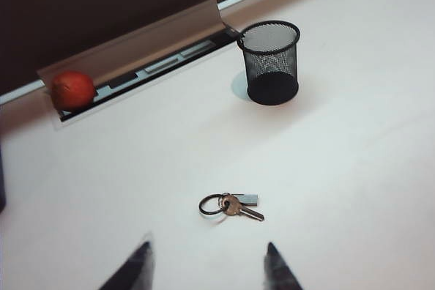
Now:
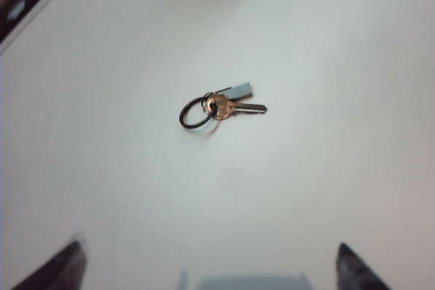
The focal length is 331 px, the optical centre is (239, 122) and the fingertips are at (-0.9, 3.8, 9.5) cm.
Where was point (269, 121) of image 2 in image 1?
[263, 227]
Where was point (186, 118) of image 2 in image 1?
[204, 205]
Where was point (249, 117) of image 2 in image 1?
[249, 220]
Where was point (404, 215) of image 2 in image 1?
out of view
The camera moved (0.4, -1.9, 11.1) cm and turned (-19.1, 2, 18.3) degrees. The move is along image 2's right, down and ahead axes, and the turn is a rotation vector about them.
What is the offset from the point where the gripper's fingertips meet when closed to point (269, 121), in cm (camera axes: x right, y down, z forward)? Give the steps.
Match in image 1: (263, 227)
Lens distortion: small
Corrected for the turn = (263, 227) rotated by (19.1, -2, -18.3) degrees = (264, 105)
Shift in y = 105 - 121 = -16 px
Pixels from centre = 105 - 122 = -17 px
Depth = (focal length · move down - pixels from centre · move ahead) / shift = (331 · (-1.9) - (-17) · 11.1) / (-16) = (-628.9 - (-188.7)) / (-16) = -440.2 / (-16) = 27.5 cm
Right of the camera = (x - centre x) · depth / focal length = (269 - 239) · 27.5 / 331 = 2.5 cm
Down from the camera = (y - centre y) · depth / focal length = (121 - 122) · 27.5 / 331 = -0.1 cm
From the fingertips = (right, down, depth) - fingertips = (2.5, -0.1, 27.5) - (-0.9, 3.8, 9.5) = (3.4, -3.9, 18.0) cm
Would closing now pinch that exact spot? no
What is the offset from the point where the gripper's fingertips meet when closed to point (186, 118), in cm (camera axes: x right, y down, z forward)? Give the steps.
Match in image 1: (204, 205)
Lens distortion: small
Corrected for the turn = (204, 205) rotated by (19.1, -2, -18.3) degrees = (203, 103)
Shift in x = 203 - 186 = 17 px
Pixels from centre = 203 - 239 = -36 px
Depth = (focal length · move right - pixels from centre · move ahead) / shift = (331 · 0.4 - (-36) · 11.1) / 17 = (132.4 - (-399.6)) / 17 = 532 / 17 = 31.3 cm
Right of the camera = (x - centre x) · depth / focal length = (186 - 239) · 31.3 / 331 = -5.0 cm
Down from the camera = (y - centre y) · depth / focal length = (118 - 122) · 31.3 / 331 = -0.4 cm
From the fingertips = (right, down, depth) - fingertips = (-5.0, -0.4, 31.3) - (-0.9, 3.8, 9.5) = (-4.1, -4.2, 21.8) cm
Would closing now pinch that exact spot? no
